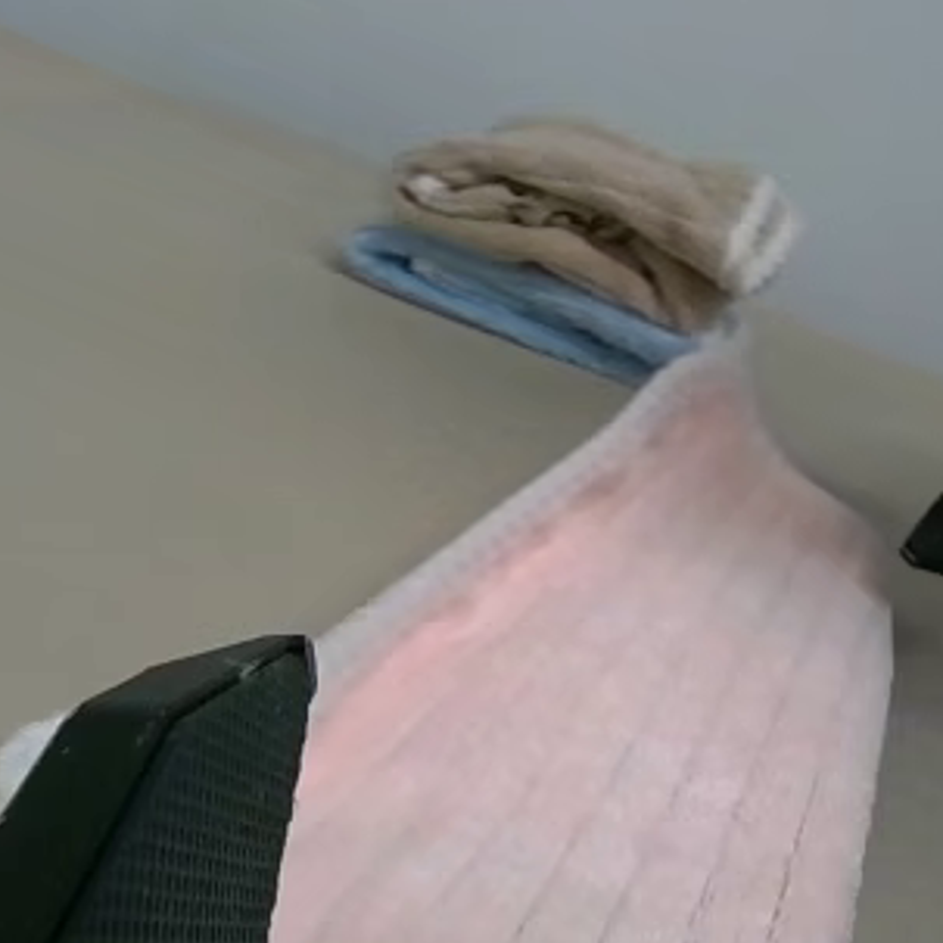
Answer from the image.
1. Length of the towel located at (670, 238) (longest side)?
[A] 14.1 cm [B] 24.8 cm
A
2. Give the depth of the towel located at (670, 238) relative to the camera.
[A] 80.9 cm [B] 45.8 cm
B
